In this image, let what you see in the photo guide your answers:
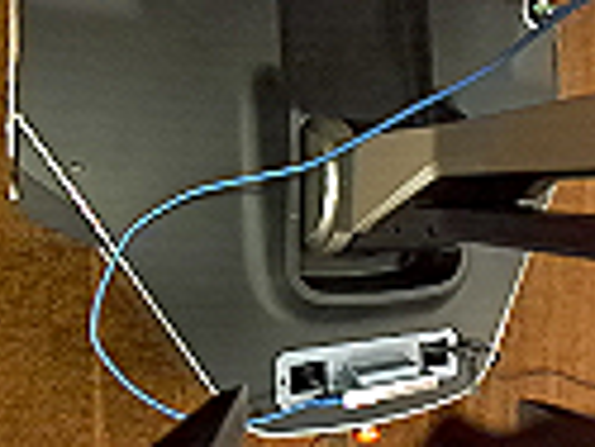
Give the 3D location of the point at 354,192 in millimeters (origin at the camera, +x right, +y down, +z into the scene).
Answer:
(44, -24, 329)

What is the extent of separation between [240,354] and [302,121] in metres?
0.23

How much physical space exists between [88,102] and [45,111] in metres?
0.03

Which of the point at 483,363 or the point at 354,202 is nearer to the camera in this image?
the point at 354,202

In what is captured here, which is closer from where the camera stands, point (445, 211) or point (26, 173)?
point (445, 211)

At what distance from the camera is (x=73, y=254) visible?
64.1cm

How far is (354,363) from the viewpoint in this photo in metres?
0.44

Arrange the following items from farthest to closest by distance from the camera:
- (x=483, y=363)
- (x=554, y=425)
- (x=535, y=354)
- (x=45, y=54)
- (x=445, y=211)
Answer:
(x=535, y=354), (x=483, y=363), (x=45, y=54), (x=445, y=211), (x=554, y=425)

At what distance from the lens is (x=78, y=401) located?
2.159 ft

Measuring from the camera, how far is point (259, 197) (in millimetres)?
400

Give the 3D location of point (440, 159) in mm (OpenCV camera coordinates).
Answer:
(89, -40, 266)

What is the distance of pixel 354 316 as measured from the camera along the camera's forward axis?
0.44 metres

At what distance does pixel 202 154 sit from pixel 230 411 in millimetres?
309

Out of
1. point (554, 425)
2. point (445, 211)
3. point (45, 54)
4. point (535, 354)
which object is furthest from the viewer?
point (535, 354)

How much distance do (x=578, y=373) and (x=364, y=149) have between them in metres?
1.12

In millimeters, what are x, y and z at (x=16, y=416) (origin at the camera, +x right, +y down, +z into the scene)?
(-404, 278, 632)

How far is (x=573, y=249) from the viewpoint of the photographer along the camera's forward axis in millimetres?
200

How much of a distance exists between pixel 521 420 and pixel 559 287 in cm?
111.7

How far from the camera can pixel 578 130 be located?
186 millimetres

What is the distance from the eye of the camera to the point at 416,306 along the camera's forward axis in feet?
1.55

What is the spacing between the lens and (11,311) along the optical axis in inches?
24.46

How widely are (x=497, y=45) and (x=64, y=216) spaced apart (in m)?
0.54

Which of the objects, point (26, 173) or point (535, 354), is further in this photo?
point (535, 354)
